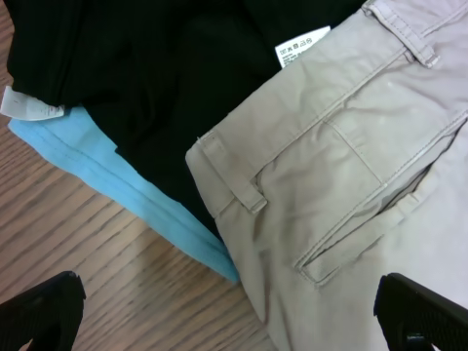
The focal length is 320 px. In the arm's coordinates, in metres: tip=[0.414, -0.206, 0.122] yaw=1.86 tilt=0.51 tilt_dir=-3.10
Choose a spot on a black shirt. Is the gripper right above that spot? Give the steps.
Black shirt: pixel (165, 78)
Where the gripper would land: (205, 236)
Gap right in the picture ≈ -0.027 m
Gap up in the picture ≈ 0.098 m
Picture right, in the arm's axes = (cos(yaw), sin(yaw)) = (cos(1.86), sin(1.86)) = (-0.285, 0.958)
Picture up, in the arm's axes = (-sin(yaw), cos(yaw)) = (-0.958, -0.285)
Move = gap right × picture right + gap up × picture up = -0.027 × (-0.285, 0.958) + 0.098 × (-0.958, -0.285) = (-0.086, -0.054) m
Target = tip + move = (0.414, -0.206) + (-0.086, -0.054) = (0.328, -0.260) m
Length of the move = √((-0.086)² + (-0.054)²) = 0.102 m
Lined up (within 0.02 m)? 0.102 ≥ 0.02, so no
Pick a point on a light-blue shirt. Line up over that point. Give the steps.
Light-blue shirt: pixel (126, 185)
Where the gripper would land: (205, 236)
Gap right in the picture ≈ -0.055 m
Gap up in the picture ≈ 0.034 m
Picture right, in the arm's axes = (cos(yaw), sin(yaw)) = (cos(1.86), sin(1.86)) = (-0.285, 0.958)
Picture up, in the arm's axes = (-sin(yaw), cos(yaw)) = (-0.958, -0.285)
Move = gap right × picture right + gap up × picture up = -0.055 × (-0.285, 0.958) + 0.034 × (-0.958, -0.285) = (-0.017, -0.062) m
Target = tip + move = (0.414, -0.206) + (-0.017, -0.062) = (0.397, -0.268) m
Length of the move = √((-0.017)² + (-0.062)²) = 0.064 m
Lined up before moving (within 0.02 m)? 0.064 ≥ 0.02, so no
